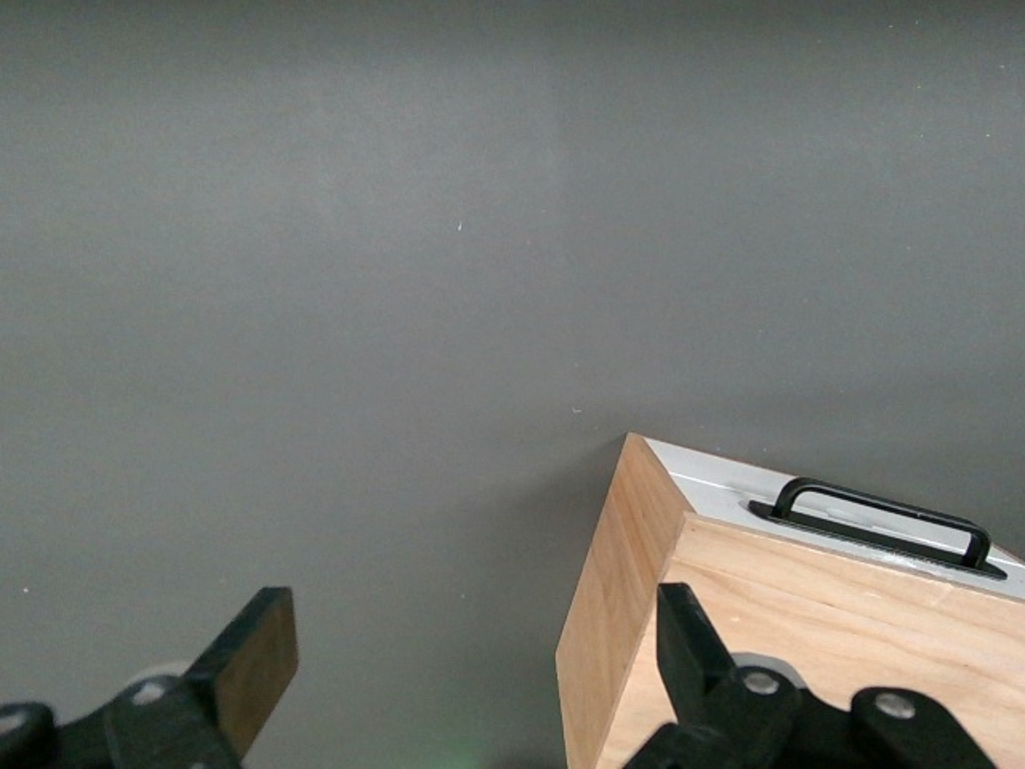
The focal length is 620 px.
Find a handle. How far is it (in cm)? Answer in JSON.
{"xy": [780, 513], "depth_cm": 45.4}
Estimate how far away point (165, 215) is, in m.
0.562
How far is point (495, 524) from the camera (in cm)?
62.6
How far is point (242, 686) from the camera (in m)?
0.123
